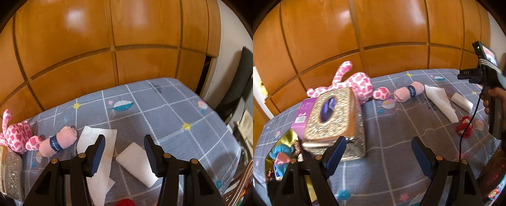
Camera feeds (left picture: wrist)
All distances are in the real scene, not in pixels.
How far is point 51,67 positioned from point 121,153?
380 mm

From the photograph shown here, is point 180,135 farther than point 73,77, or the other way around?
point 73,77

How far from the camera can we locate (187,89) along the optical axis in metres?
0.375

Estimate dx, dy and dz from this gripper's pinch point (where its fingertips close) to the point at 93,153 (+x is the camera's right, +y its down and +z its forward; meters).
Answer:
(-0.030, 0.002, -0.049)

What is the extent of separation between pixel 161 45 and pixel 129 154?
46.5 centimetres

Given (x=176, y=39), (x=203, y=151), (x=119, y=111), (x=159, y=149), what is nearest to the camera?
(x=159, y=149)

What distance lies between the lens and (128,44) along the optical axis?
1.056 ft

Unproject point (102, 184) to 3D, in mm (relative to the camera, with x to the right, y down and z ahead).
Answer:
(-45, 151, 152)

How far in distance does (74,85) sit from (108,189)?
1.248ft

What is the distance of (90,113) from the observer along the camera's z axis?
1.001 feet

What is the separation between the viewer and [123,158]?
187 mm

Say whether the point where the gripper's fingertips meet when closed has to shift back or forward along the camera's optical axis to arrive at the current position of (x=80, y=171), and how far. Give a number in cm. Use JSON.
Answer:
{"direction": "back", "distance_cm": 7.4}

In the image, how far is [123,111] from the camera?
30.6 cm

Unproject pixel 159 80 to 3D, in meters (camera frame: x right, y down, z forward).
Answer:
(0.167, -0.145, 0.430)

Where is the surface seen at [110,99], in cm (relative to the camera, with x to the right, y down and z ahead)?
(-5.1, -3.9, 34.7)

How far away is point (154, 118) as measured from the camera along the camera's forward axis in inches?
10.88

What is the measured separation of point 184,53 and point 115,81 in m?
0.441

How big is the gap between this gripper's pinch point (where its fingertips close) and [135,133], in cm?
12.4

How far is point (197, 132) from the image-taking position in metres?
0.222

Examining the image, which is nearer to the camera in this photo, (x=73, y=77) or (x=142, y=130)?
(x=142, y=130)

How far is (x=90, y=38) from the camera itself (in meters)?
0.259

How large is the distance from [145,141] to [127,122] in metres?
0.169

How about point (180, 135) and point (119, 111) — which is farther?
point (119, 111)

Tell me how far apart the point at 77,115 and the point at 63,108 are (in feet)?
0.306

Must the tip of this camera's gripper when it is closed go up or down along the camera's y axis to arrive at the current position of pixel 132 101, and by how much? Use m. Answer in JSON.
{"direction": "up", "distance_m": 0.066}

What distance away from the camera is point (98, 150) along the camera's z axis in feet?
0.289

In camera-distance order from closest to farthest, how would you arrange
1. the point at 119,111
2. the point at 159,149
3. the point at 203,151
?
the point at 159,149, the point at 203,151, the point at 119,111
